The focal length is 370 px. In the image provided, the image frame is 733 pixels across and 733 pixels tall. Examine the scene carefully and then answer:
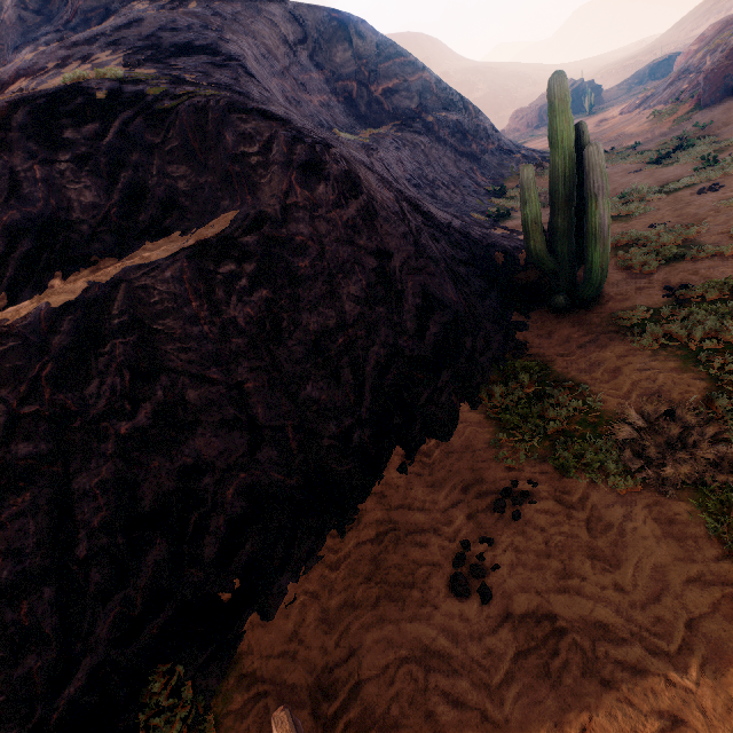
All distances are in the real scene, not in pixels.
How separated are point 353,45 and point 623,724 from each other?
2662 centimetres

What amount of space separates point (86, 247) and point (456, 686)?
24.0 feet

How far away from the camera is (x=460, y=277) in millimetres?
7484

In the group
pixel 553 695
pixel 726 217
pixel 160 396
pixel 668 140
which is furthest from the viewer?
pixel 668 140

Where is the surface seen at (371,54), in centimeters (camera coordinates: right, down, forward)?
(29, -1728, 2030)

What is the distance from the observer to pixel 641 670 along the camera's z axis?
2816mm

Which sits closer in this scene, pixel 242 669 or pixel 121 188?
pixel 242 669

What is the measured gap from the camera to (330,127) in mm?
16562

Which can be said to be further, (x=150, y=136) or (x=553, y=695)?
(x=150, y=136)

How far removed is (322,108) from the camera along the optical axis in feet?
56.3

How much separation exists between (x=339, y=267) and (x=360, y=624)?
472 cm

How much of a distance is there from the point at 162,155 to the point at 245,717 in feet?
26.5

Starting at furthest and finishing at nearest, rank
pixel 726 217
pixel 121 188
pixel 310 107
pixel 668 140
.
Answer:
pixel 668 140 → pixel 310 107 → pixel 726 217 → pixel 121 188

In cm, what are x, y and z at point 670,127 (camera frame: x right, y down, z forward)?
(1729, -1358, 2084)

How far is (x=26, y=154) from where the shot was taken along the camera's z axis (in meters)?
6.12

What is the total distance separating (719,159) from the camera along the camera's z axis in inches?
513

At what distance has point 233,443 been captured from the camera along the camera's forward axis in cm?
476

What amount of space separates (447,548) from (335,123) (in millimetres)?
18953

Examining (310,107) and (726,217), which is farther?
(310,107)

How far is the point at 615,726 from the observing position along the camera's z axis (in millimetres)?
2615

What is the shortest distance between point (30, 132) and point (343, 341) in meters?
6.47

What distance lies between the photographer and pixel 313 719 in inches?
123

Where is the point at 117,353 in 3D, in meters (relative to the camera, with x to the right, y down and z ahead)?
(-2.96, -0.16, 4.36)
